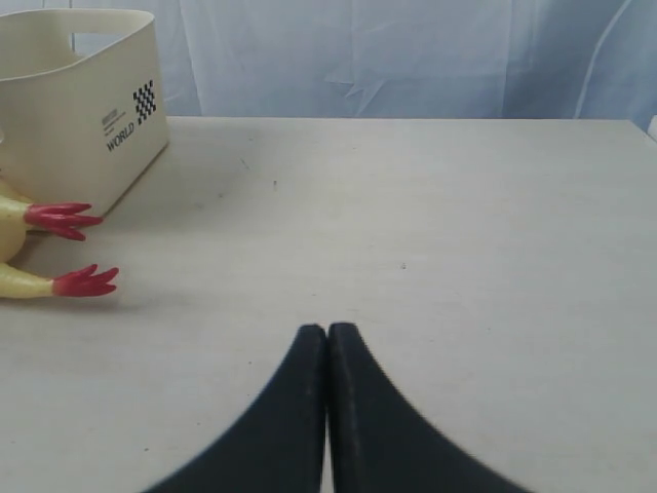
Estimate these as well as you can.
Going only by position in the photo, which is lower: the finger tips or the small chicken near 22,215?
In the photo, the finger tips appear lower than the small chicken near 22,215.
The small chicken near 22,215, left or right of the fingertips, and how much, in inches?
For the small chicken near 22,215: 8.1 inches to the left.
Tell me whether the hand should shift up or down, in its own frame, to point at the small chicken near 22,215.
To aim directly at the small chicken near 22,215, the end effector must shift, in its own frame, down.
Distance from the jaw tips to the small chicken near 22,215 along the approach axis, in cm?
About 23.0 centimeters.
